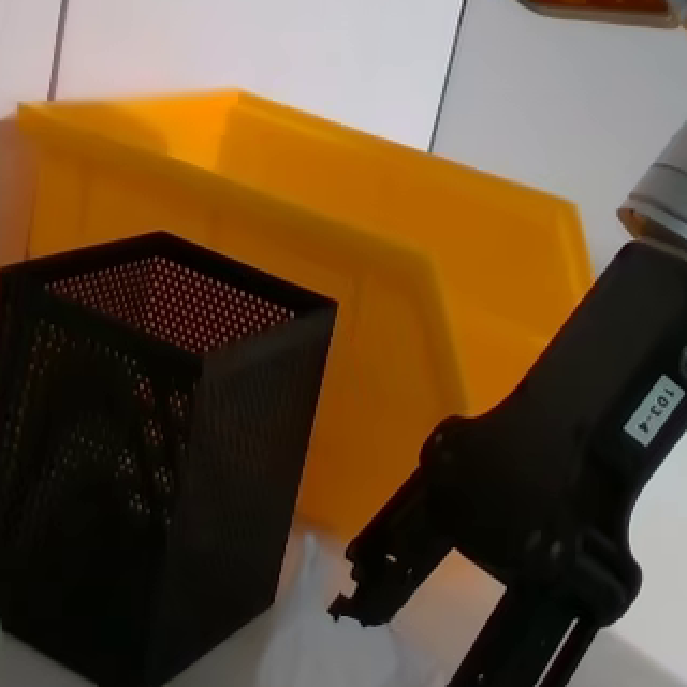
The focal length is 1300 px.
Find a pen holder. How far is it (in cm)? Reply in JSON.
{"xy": [147, 456], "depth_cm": 35.6}
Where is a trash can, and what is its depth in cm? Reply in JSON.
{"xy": [331, 241], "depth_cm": 45.2}
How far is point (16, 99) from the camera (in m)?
0.522
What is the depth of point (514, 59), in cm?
89.1
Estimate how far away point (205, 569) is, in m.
0.382
